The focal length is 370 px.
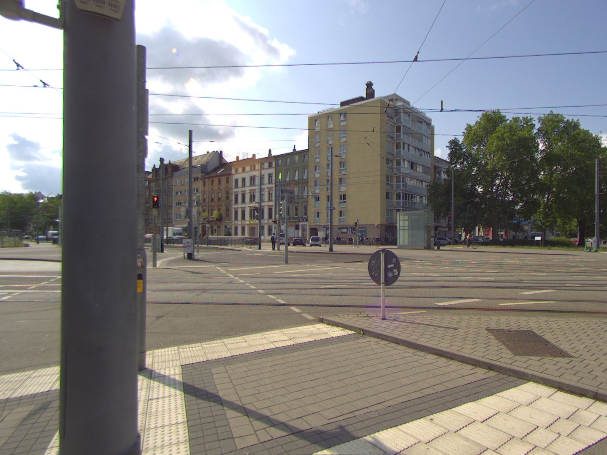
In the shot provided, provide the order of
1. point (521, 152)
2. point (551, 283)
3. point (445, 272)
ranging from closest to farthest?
point (551, 283)
point (445, 272)
point (521, 152)

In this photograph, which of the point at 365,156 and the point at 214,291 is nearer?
the point at 214,291

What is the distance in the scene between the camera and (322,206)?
6756cm

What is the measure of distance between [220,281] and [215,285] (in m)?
0.95

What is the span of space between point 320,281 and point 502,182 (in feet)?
183

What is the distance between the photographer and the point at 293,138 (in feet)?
7.11

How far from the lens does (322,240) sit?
54605 mm

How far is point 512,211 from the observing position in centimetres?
6221

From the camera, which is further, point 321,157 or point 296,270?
point 321,157

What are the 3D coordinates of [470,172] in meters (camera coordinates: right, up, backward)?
(28.93, 9.08, -62.62)

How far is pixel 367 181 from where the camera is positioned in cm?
6089

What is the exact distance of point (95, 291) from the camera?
926 cm

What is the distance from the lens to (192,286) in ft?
33.9

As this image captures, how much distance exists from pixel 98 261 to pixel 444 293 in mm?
14770

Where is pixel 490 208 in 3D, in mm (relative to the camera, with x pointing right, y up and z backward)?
(32592, 3217, -62826)

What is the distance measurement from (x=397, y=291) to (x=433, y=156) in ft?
229

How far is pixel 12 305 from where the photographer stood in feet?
25.4

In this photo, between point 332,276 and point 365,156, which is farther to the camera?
point 365,156

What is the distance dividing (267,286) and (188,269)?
5793 mm

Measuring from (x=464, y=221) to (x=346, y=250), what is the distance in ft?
90.1

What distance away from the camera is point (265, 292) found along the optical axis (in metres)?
9.33

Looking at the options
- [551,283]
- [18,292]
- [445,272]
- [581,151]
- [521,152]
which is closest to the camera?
[18,292]

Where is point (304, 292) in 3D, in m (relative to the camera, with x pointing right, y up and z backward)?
(0.04, -1.53, -9.25)
